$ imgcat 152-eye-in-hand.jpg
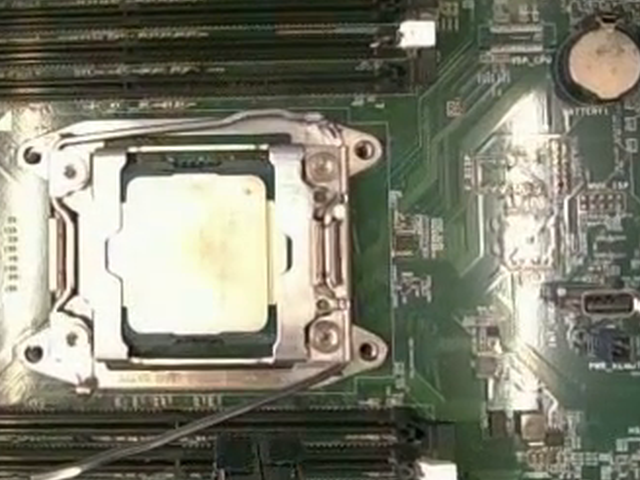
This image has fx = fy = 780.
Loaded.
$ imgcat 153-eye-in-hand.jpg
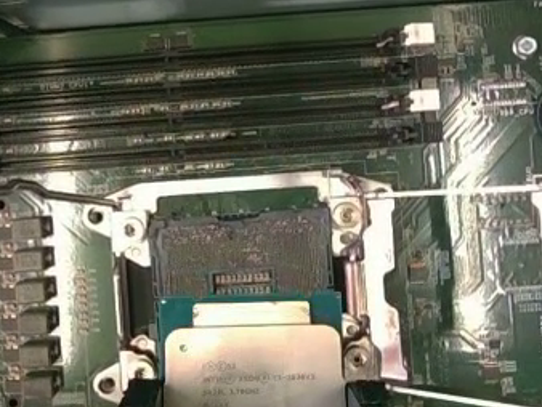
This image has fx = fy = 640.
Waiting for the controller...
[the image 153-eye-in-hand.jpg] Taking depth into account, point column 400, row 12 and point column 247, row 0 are 5.2 cm apart.
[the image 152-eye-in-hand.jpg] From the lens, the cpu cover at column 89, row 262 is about 20.8 cm away.
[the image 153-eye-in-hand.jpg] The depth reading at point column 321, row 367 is 15.9 cm.
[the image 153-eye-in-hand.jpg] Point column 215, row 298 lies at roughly 16.2 cm from the camera.
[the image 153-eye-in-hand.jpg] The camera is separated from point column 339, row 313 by 16.3 cm.
